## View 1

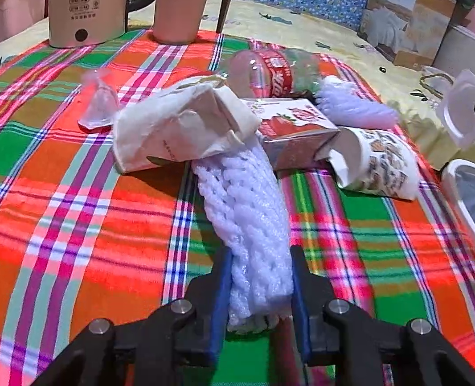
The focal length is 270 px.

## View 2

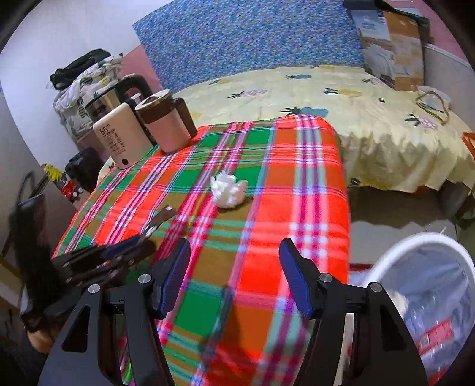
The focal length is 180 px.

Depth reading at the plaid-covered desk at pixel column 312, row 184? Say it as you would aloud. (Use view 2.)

Nine inches

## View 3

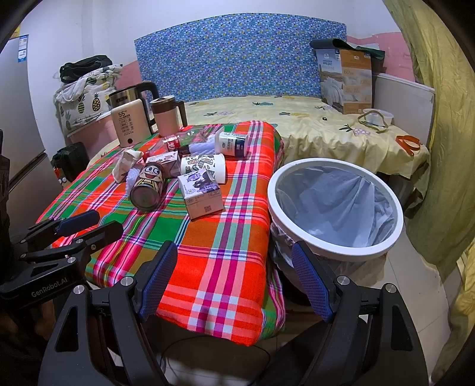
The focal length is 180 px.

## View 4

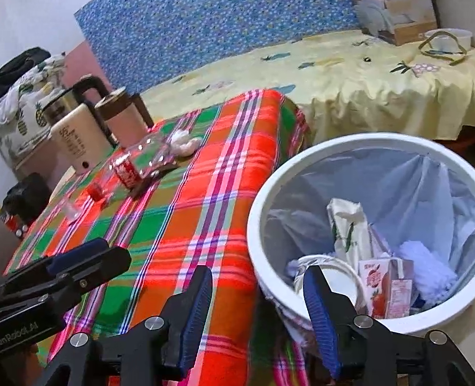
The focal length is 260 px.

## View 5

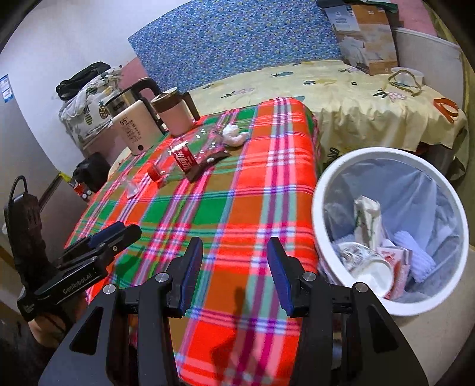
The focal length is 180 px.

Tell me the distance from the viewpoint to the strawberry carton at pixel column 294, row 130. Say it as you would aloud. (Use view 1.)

Seven inches

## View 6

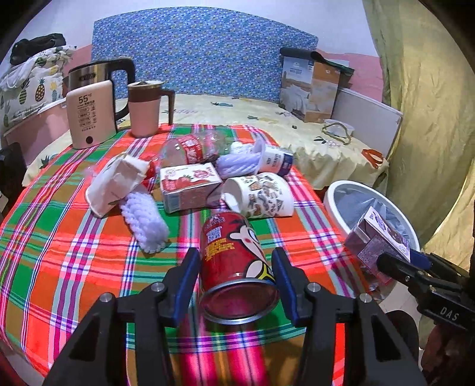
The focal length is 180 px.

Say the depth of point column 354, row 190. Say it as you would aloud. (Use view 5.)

Nine inches

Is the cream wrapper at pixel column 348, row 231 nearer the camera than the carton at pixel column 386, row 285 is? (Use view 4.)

No

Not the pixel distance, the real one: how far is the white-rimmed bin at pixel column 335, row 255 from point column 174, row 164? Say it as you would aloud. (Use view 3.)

Twelve inches

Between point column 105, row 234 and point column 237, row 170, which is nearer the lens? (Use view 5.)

Point column 105, row 234

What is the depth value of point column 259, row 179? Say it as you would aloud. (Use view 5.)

Ten inches

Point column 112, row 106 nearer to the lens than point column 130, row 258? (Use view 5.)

No

